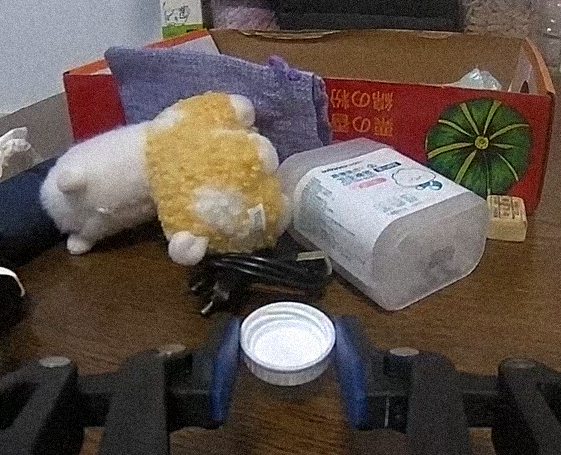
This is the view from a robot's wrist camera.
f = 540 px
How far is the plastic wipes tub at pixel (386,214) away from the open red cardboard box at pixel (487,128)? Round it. 0.10m
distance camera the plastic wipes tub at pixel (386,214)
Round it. 0.21m
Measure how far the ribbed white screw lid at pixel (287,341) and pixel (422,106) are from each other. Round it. 0.19m
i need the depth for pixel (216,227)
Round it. 0.21m
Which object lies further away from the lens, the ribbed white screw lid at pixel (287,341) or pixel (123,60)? pixel (123,60)
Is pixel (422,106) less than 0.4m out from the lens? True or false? true
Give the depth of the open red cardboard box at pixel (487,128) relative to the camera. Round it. 0.27m
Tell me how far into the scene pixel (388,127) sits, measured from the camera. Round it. 0.29m
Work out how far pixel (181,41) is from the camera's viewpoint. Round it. 0.49m
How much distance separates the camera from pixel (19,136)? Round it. 0.34m
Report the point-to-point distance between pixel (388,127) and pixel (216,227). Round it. 0.13m
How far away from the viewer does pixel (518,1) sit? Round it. 0.61m
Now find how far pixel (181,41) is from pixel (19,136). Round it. 0.21m
